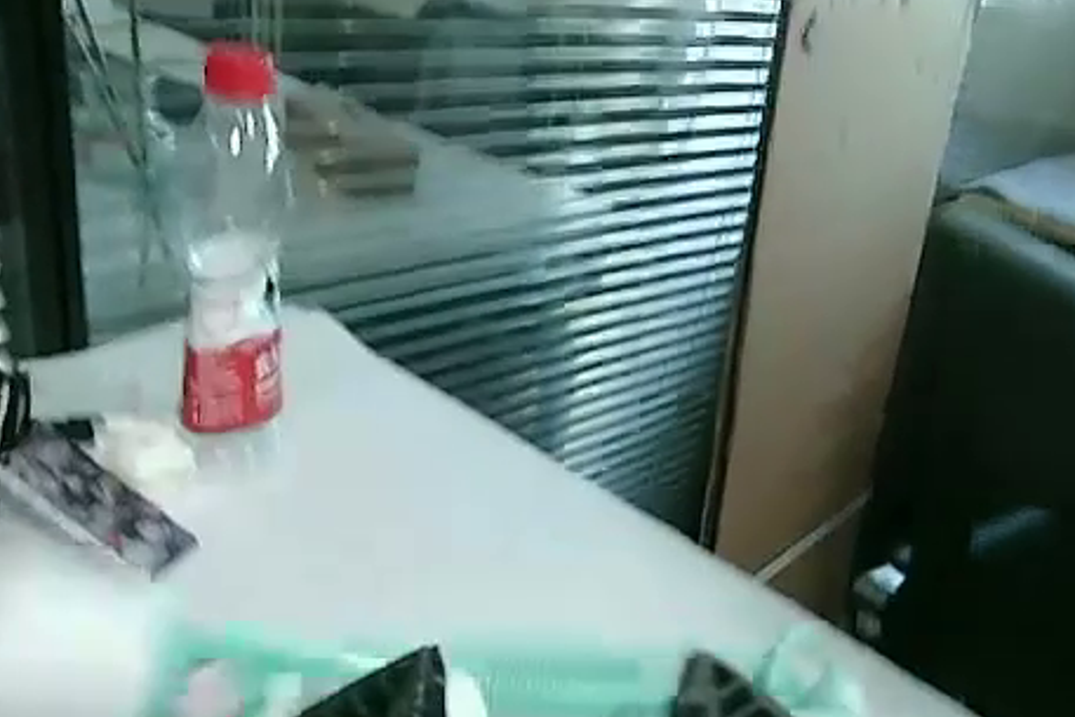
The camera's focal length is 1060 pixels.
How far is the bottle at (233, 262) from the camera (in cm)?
53.0
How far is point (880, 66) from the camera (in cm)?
111.8
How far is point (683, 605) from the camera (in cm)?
55.5
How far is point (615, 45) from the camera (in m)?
0.983
